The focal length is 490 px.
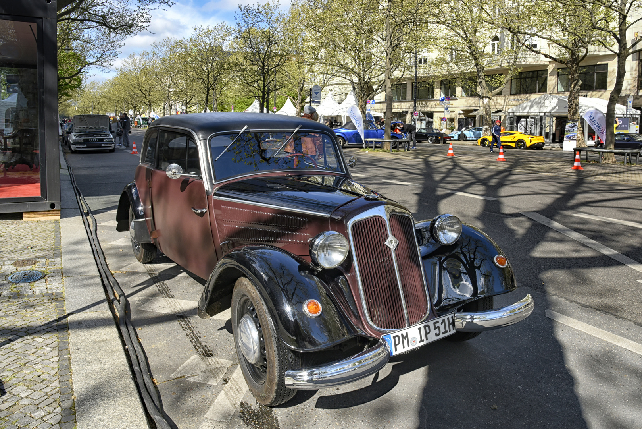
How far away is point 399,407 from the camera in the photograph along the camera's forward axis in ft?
10.1

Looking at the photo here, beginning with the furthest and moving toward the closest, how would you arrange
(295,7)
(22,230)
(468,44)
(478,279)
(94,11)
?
(295,7) > (468,44) > (94,11) > (22,230) > (478,279)

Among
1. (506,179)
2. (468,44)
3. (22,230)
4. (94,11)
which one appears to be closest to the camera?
(22,230)

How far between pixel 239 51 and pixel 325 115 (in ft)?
35.7

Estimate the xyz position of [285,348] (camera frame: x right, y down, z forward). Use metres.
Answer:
(-0.21, 0.78, 2.90)

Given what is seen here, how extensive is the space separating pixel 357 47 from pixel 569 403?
28285 millimetres

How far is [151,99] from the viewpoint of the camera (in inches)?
3086

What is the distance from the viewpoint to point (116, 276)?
18.4 ft

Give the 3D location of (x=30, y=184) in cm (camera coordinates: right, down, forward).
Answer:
(-504, -51, 859)

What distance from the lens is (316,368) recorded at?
2727 mm

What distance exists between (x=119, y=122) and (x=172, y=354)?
94.4 feet

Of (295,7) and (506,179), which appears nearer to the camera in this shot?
(506,179)

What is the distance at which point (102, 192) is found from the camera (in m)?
11.6

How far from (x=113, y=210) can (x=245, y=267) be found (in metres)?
7.10

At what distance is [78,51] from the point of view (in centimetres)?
3869

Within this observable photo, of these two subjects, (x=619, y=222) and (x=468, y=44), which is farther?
(x=468, y=44)

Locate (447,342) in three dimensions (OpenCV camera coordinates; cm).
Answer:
(102, 103, 400)

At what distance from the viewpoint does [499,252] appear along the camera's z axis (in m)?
3.86

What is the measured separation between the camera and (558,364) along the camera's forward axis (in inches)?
142

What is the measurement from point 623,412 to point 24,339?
421cm

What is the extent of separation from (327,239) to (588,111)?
66.1 feet

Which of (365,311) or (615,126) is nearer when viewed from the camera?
(365,311)

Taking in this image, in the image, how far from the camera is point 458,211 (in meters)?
9.12
